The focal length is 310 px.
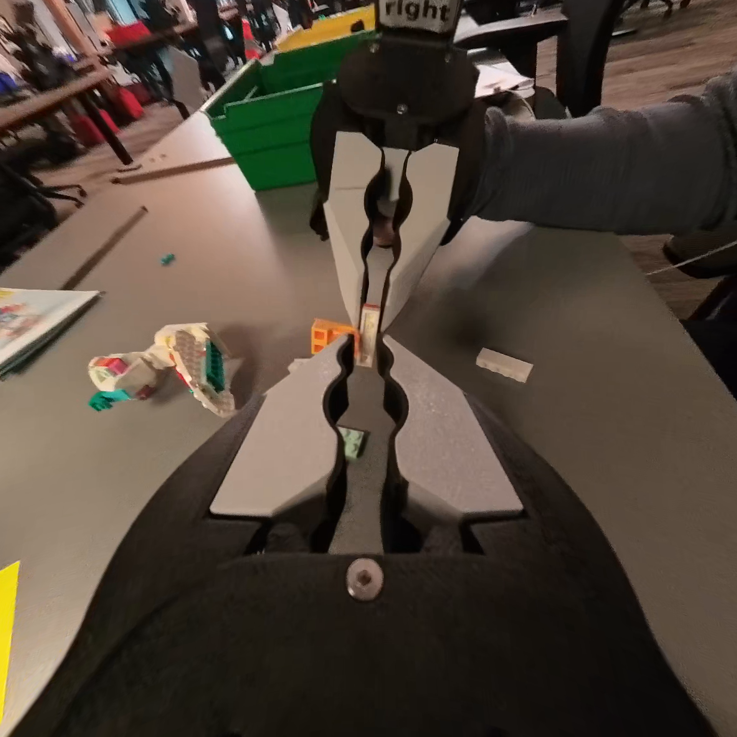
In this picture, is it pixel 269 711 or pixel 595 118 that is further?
pixel 595 118

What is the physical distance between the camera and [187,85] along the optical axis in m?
3.171

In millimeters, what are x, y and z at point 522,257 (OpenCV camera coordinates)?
(131, -95, 264)

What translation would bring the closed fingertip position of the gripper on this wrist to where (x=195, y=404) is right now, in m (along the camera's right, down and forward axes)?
(-0.131, 0.042, 0.082)

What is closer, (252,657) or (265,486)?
(252,657)

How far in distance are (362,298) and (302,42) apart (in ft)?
2.840

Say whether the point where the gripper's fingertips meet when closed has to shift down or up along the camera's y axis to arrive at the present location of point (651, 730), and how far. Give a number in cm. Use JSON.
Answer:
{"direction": "down", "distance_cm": 5.8}

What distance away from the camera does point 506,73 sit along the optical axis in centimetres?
48.1

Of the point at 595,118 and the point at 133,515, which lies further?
the point at 595,118

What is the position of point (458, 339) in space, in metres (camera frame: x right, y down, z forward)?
(0.065, -0.021, 0.224)

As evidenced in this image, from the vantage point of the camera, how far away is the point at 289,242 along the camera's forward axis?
0.352 m

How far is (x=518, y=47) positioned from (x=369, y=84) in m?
0.786

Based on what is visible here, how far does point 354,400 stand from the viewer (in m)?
0.210

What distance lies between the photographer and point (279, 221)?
0.385 m

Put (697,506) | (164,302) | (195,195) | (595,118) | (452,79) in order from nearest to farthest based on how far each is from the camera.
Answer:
(697,506)
(452,79)
(595,118)
(164,302)
(195,195)

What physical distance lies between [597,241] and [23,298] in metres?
0.617

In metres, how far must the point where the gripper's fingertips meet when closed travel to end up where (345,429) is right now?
0.070

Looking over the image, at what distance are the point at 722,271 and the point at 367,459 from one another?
1.364 feet

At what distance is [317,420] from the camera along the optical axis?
3.40 inches

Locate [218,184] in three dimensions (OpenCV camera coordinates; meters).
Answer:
(-0.241, -0.296, 0.499)

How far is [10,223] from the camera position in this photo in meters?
1.464

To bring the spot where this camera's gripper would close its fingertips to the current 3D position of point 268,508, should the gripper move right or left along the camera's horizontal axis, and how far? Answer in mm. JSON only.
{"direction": "left", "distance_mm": 21}

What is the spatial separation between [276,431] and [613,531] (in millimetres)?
160

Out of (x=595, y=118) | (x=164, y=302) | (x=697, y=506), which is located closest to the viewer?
(x=697, y=506)

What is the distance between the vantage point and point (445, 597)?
0.158 feet

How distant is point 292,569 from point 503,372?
179 millimetres

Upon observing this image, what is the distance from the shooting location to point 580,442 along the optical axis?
6.60 inches
